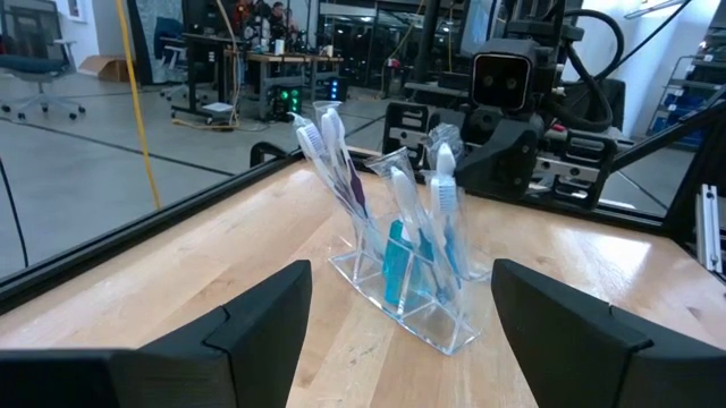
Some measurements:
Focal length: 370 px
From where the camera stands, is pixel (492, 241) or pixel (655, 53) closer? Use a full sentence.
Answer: Of pixel (492, 241) and pixel (655, 53), the shallower in depth is pixel (492, 241).
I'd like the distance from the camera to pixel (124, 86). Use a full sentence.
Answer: Pixel (124, 86) appears at a camera distance of 14.9 ft.
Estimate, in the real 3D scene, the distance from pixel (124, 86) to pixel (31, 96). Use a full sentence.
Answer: The distance from pixel (124, 86) to pixel (31, 96) is 4.2 ft.
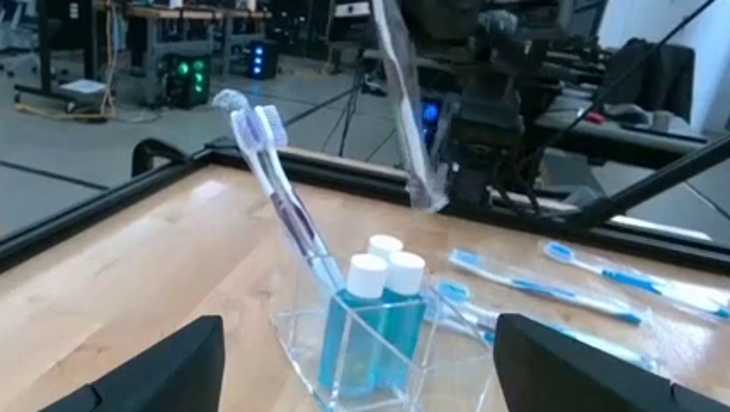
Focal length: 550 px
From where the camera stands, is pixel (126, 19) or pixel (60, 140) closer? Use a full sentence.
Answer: Of pixel (126, 19) and pixel (60, 140), the shallower in depth is pixel (60, 140).
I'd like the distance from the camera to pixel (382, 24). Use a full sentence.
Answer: Pixel (382, 24) appears at a camera distance of 1.1 ft.
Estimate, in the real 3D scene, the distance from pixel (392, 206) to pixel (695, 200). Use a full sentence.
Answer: The distance from pixel (392, 206) to pixel (695, 200) is 10.4 ft.
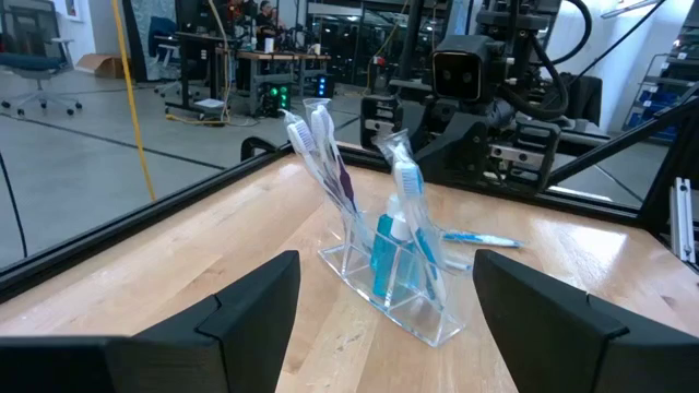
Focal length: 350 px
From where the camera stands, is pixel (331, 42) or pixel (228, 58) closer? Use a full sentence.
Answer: Of pixel (331, 42) and pixel (228, 58), the shallower in depth is pixel (228, 58).
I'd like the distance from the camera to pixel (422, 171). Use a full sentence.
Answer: Pixel (422, 171) appears at a camera distance of 0.9 ft.
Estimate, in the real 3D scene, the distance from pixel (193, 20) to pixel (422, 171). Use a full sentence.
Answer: The distance from pixel (193, 20) to pixel (422, 171) is 12.6 ft.
